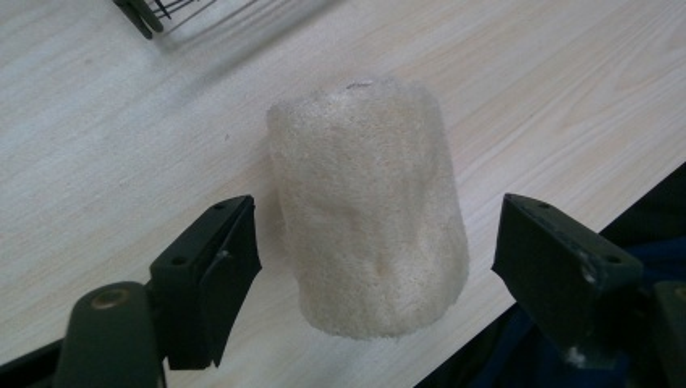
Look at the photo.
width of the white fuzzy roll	5.6 cm
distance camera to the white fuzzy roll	10.3 cm
